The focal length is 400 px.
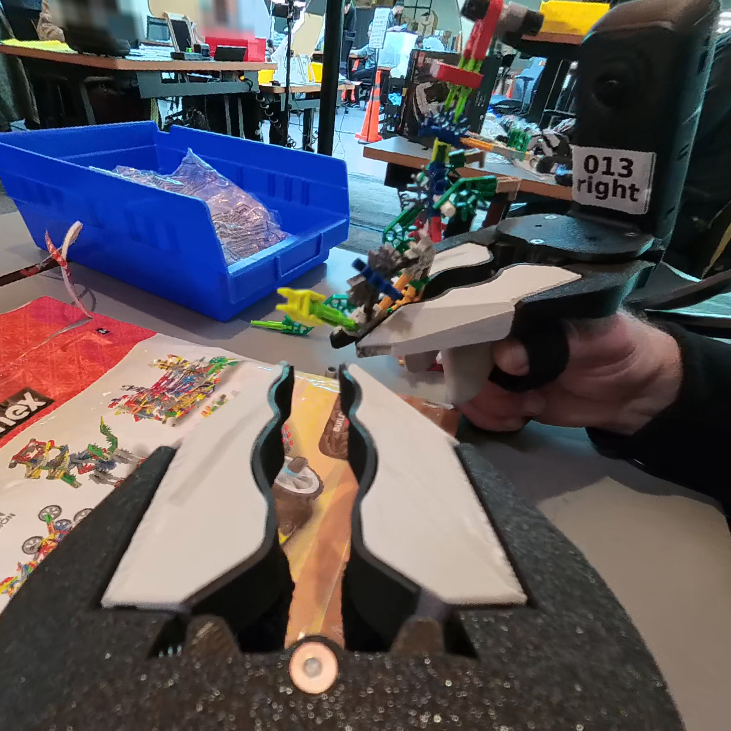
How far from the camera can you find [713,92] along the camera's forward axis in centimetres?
141.1

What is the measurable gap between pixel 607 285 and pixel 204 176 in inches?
16.19

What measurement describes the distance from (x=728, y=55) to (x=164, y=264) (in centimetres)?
173.7

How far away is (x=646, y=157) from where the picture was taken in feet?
0.667

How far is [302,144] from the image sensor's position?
386.5cm

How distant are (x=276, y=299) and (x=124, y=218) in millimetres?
143

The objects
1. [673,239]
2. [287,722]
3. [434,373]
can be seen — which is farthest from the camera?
[673,239]

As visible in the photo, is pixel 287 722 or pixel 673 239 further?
pixel 673 239

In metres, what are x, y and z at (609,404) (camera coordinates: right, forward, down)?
(0.136, 0.246, 0.025)

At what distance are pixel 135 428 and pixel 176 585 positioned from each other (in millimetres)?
205

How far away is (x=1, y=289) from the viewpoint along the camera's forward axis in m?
0.342

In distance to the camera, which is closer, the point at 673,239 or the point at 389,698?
the point at 389,698

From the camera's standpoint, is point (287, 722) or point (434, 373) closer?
point (287, 722)

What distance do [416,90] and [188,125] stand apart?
194.9 cm

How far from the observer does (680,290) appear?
307 mm

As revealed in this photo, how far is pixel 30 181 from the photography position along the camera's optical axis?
13.88 inches

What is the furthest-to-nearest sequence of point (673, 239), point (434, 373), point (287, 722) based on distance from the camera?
point (673, 239)
point (434, 373)
point (287, 722)

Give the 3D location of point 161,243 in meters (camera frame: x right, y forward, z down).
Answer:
(-0.167, 0.321, -0.096)

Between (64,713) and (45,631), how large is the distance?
16mm

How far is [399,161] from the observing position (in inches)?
56.42

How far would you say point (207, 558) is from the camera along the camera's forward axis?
0.207 feet

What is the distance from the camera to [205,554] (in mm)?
64

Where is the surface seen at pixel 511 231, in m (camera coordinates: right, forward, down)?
(0.073, 0.229, -0.067)
